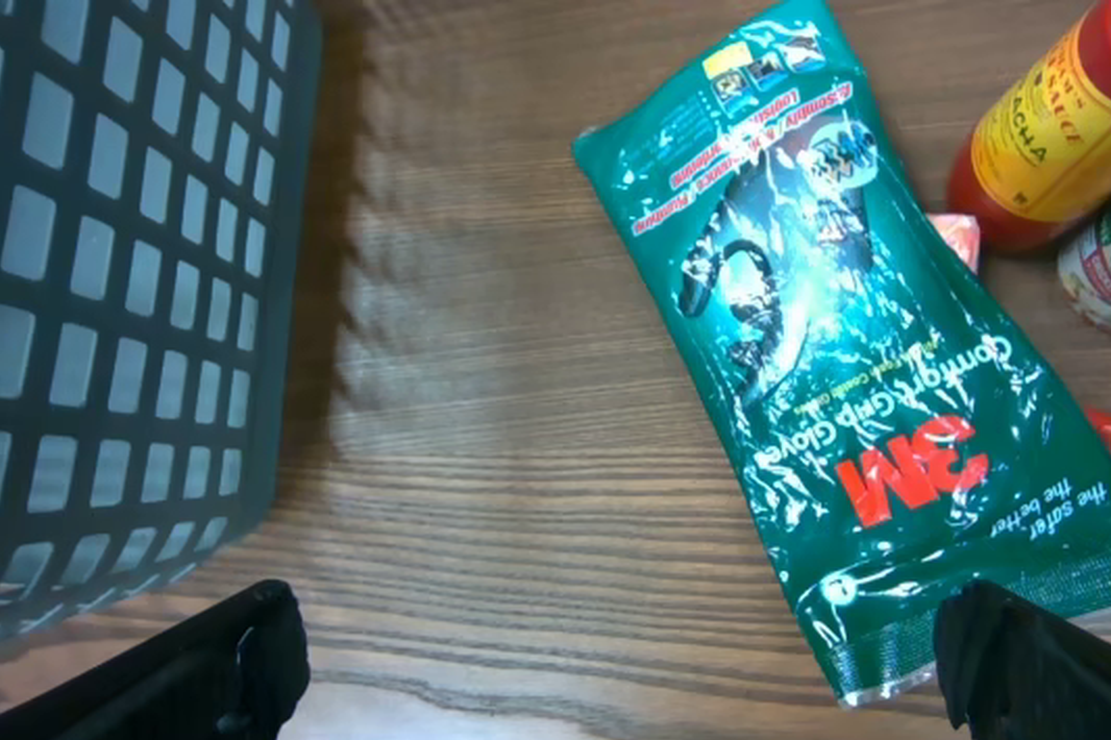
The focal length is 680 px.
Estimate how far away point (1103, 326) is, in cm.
30.6
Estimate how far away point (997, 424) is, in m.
0.262
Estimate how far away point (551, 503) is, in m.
0.334
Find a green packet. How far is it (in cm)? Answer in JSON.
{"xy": [932, 480], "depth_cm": 27.1}
